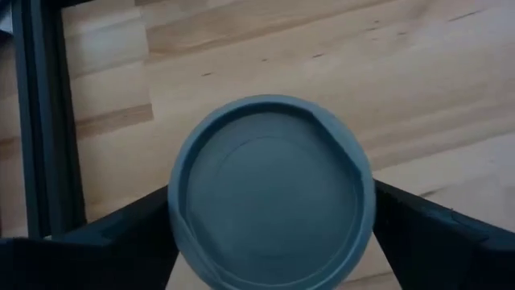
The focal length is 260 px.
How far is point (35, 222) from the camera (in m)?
0.15
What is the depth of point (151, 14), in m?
0.19
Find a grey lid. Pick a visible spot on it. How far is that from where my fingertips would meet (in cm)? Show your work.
Where the fingertips would meet: at (283, 193), depth ≈ 11.0 cm
Grey lid: at (272, 196), depth ≈ 8.3 cm
Forward = object depth - fingertip depth = 8.3 - 11.0 = -2.7 cm
Right of the fingertips ≈ -0.6 cm
Down from the fingertips ≈ -0.4 cm
Distance = √(forward² + right² + down²) = √((-2.7)² + (-0.6)² + (-0.4)²) = 2.8 cm
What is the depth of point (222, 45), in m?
0.19
